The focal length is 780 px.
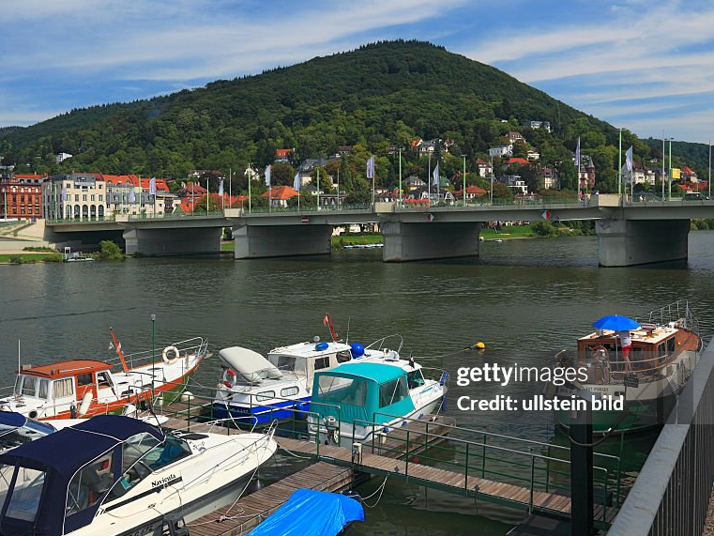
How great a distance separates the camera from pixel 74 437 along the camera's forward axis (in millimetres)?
13977

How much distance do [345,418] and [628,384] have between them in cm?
780

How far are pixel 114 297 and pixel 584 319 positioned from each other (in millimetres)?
37031

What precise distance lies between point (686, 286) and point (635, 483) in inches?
2365

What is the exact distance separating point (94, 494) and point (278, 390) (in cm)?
1012

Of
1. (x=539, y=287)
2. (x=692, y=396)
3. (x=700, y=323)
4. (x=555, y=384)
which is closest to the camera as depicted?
(x=692, y=396)

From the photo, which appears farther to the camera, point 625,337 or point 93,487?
point 625,337

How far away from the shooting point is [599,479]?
17245 millimetres

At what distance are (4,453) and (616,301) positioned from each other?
46.3 m

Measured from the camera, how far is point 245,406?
73.9 ft

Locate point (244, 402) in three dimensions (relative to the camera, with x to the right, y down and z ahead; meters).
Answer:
(-3.29, 3.92, 22.79)

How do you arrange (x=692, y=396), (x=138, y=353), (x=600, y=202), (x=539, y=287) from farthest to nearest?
(x=600, y=202)
(x=539, y=287)
(x=138, y=353)
(x=692, y=396)

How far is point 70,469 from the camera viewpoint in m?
13.1

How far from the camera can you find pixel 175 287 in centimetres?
6969

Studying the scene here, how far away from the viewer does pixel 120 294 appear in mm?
64775

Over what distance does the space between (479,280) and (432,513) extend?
56254mm

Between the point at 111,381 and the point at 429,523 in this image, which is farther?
the point at 111,381

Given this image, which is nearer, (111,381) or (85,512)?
(85,512)

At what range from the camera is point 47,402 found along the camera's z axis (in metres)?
22.7

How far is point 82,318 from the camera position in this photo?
5018 centimetres

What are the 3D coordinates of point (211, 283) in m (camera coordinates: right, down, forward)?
(-13.88, 1.45, 74.60)

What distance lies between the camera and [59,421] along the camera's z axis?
21.6 metres

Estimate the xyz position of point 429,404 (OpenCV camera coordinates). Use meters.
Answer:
(2.09, 3.94, 22.63)
